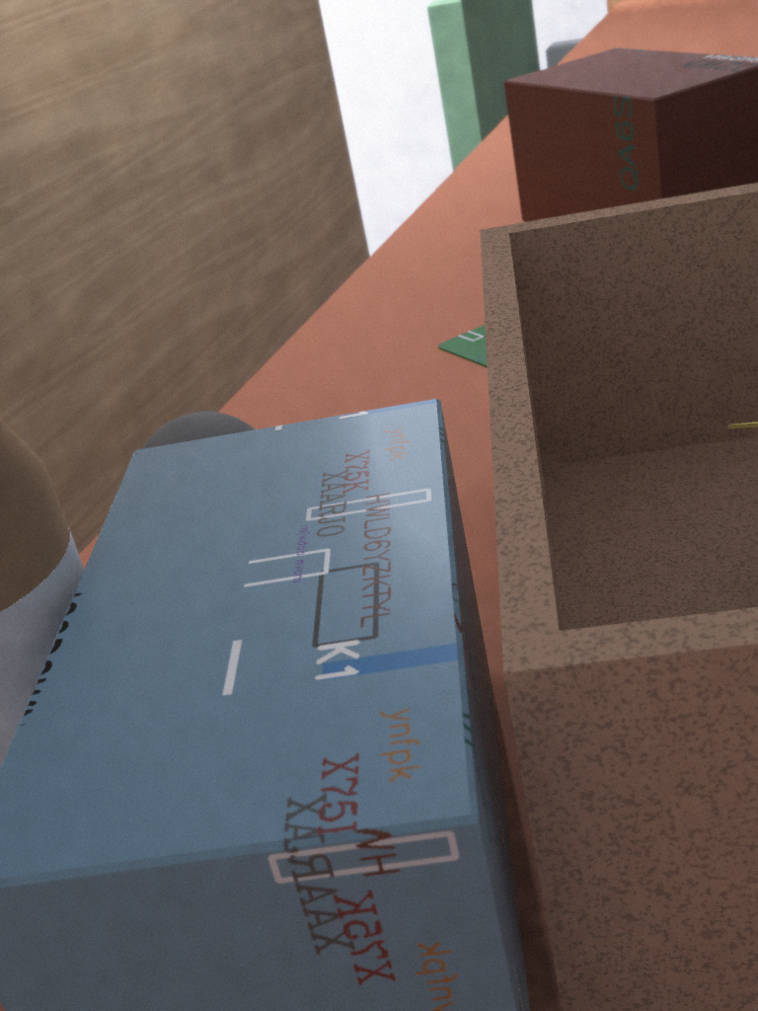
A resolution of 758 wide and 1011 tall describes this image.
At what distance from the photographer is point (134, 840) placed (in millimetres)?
146

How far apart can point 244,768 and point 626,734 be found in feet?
0.17

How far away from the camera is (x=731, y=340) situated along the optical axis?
333 mm

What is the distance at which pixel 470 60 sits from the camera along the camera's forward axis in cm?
156.8

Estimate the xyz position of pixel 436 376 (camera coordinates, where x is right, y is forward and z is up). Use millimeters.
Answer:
(21, 438, 47)

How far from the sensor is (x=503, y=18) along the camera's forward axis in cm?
171.1

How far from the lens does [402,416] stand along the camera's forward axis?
0.24 metres

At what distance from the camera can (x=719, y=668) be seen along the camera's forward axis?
0.15 m

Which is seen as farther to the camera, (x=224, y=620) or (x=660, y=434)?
(x=660, y=434)

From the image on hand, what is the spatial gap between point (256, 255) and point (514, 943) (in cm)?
102.5

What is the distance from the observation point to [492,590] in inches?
12.13

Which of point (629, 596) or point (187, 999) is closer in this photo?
point (187, 999)

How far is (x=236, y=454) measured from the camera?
0.24m

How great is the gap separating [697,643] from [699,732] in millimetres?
14

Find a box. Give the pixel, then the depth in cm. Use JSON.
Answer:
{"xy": [632, 129], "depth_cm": 48.2}

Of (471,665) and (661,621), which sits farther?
(471,665)

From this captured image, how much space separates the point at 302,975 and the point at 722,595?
164 millimetres

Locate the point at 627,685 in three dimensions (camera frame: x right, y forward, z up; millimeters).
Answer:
(32, 155, -24)
